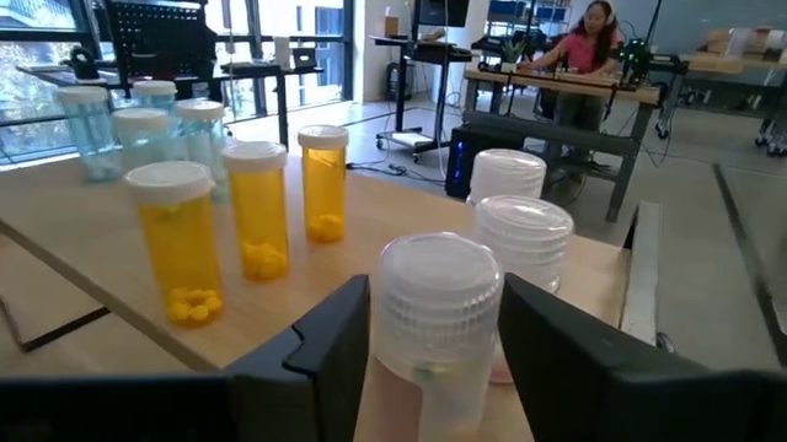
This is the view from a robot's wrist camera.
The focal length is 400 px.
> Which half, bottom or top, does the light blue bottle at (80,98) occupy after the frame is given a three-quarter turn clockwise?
bottom
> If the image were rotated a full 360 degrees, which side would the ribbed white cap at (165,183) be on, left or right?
left
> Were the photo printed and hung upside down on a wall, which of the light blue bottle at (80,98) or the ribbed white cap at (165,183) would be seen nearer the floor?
the light blue bottle
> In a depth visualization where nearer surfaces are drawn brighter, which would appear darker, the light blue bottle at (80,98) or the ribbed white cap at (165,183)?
the light blue bottle
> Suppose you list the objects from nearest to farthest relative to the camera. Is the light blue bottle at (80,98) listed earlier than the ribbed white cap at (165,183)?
no
